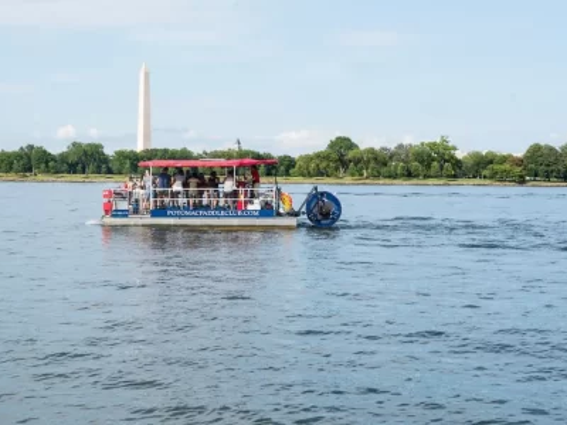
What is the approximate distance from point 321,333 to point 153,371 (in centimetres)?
472

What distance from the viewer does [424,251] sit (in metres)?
39.1

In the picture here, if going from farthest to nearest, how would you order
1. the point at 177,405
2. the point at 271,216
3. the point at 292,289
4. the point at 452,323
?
1. the point at 271,216
2. the point at 292,289
3. the point at 452,323
4. the point at 177,405

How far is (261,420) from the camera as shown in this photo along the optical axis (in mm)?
13177

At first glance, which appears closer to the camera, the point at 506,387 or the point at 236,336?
the point at 506,387

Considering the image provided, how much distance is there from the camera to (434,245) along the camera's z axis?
42.0m

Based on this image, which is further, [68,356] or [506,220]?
[506,220]

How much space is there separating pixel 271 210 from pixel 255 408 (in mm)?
34594

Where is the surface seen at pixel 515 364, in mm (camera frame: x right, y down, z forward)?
(3849, 2545, 16894)

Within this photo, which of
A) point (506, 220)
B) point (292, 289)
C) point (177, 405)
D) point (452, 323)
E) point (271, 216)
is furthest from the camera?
point (506, 220)

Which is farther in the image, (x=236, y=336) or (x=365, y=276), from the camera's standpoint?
(x=365, y=276)

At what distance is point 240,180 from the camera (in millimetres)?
48947

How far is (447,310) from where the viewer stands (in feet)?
74.9

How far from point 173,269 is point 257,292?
553cm

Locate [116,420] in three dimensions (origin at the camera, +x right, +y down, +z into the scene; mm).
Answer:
(-2197, 2747, 12900)

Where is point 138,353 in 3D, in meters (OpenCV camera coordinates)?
(-2.52, 2.46, 17.01)

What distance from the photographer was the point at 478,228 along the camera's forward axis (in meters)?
54.2

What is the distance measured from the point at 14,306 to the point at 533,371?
11.6 meters

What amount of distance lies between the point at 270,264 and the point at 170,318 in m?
12.1

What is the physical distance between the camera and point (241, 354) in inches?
678

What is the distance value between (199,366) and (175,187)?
107 ft

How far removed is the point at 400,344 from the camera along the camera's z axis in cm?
1843

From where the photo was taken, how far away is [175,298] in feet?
78.3
